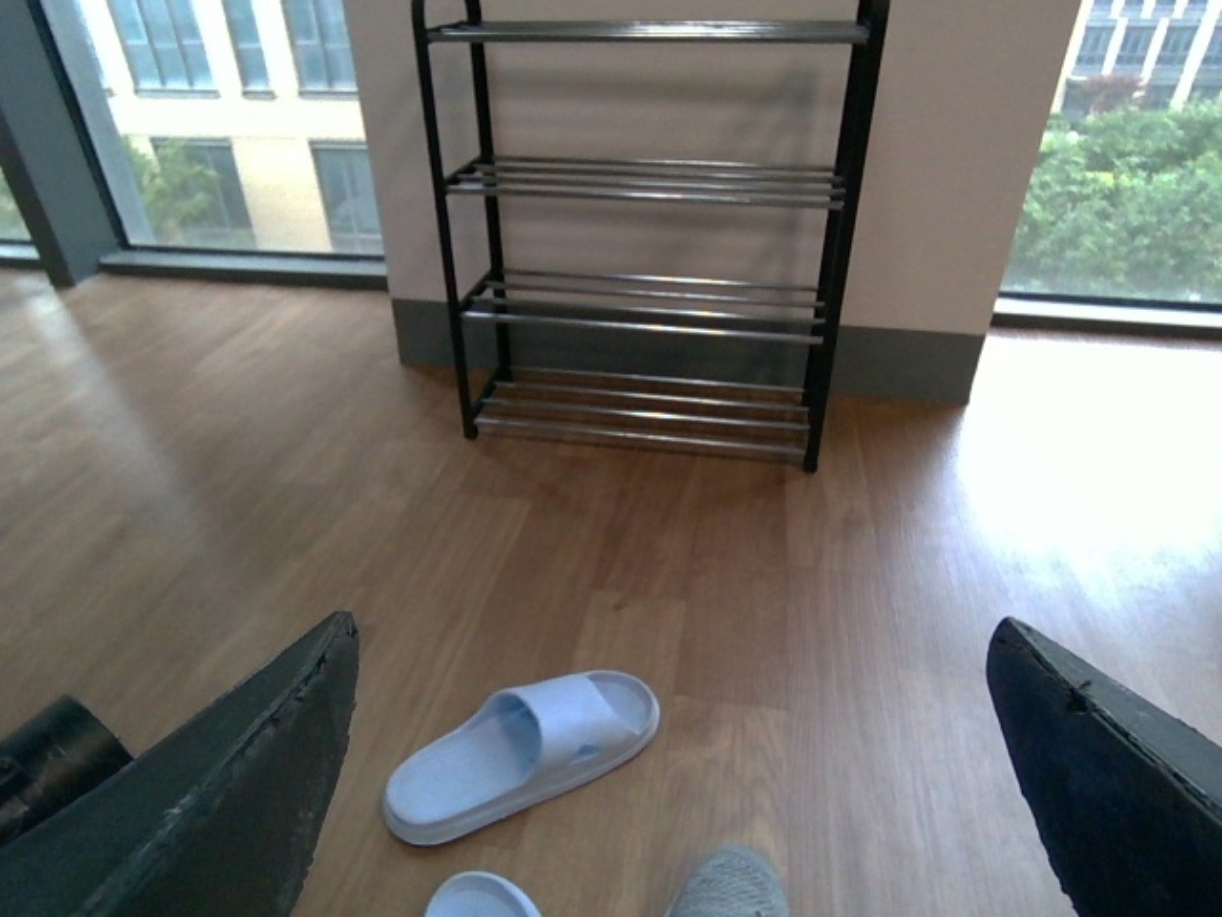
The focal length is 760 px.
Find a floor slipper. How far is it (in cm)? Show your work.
Location: (541, 740)
Edges: (383, 805), (650, 691)
Size in pixels = √((650 - 383)² + (805 - 691)²) = 290 px
Physical size ≈ 24.9 cm
Distance from the camera = focal length · physical size / size in pixels = 760 · 24.9 / 290 = 65.3 cm
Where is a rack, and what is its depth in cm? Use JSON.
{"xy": [694, 411], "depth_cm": 122.0}
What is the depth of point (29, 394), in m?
1.21
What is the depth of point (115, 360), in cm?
132.6
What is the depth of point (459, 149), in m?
1.14
